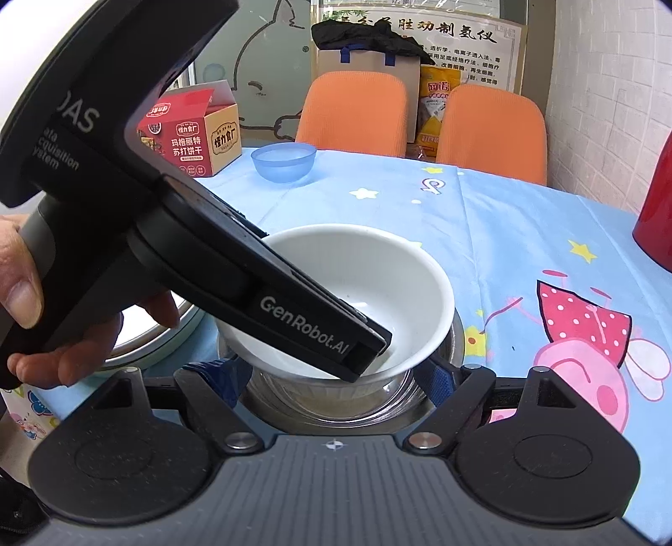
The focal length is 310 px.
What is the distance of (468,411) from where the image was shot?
67mm

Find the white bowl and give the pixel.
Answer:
(378,277)

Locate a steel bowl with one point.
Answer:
(336, 403)

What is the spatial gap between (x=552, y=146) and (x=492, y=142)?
1.487ft

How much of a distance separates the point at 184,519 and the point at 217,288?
0.053 meters

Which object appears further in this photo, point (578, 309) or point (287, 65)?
point (287, 65)

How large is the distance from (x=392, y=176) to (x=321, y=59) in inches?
37.48

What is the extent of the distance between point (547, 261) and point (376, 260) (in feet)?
0.859

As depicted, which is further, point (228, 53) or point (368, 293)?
point (228, 53)

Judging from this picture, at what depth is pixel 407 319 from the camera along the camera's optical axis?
0.151m

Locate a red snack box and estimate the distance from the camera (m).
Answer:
(189, 130), 0.443 m

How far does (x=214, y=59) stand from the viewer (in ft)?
4.443

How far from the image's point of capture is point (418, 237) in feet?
1.109

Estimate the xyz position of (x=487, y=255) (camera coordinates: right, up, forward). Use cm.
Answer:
(16.3, 2.0, 31.1)

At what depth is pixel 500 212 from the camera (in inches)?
15.33

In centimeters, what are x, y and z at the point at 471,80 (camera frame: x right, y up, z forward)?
(59.2, 84.6, 109.9)

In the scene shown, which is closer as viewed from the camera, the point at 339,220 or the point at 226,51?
the point at 339,220

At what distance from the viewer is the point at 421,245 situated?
32.6 cm

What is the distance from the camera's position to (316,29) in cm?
102.7

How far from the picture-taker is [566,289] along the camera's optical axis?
0.265m
